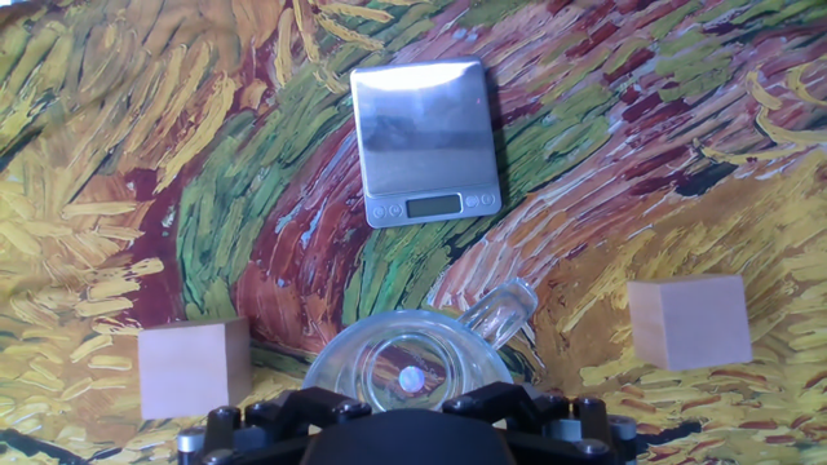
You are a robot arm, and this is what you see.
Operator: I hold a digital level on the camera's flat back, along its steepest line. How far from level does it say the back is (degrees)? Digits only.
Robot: 3
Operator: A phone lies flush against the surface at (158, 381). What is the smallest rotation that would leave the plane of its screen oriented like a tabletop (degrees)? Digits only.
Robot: 2
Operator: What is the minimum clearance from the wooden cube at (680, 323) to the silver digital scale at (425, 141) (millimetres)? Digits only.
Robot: 114
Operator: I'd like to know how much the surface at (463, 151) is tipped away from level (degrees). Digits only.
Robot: 1
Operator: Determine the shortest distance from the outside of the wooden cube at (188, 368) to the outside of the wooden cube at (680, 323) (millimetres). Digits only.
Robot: 289
